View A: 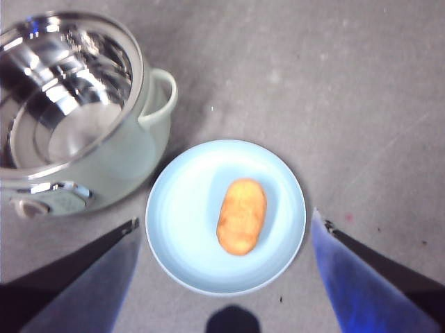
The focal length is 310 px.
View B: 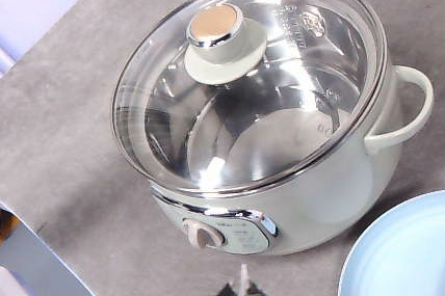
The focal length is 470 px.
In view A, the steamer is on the left.
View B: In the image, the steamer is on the right.
